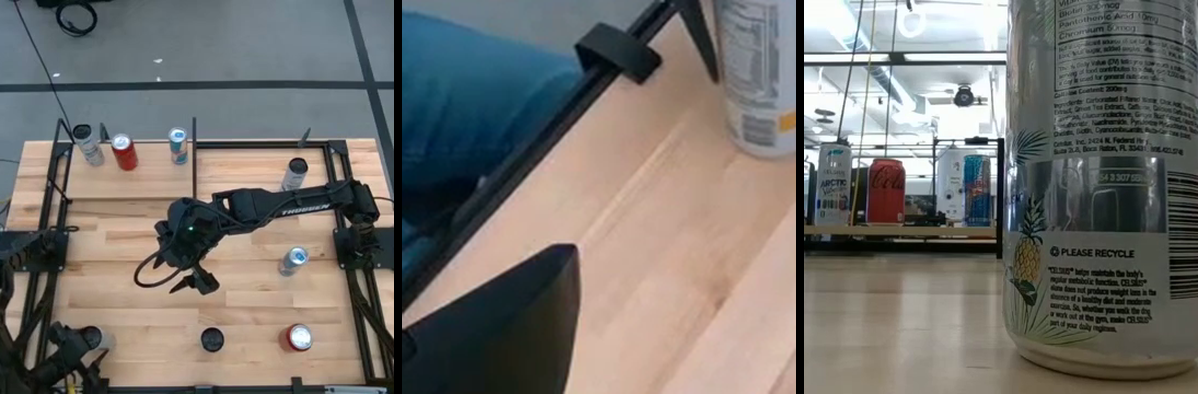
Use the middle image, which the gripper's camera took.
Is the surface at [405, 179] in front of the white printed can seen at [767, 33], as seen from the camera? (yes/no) no
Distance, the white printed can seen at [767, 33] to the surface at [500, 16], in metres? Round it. 1.46 m
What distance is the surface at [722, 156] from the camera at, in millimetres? About 421 mm.
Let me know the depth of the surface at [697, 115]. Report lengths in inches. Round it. Roughly 17 in.
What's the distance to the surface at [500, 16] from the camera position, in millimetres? Maybe 1706 mm.
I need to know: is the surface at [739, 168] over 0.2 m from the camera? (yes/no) yes
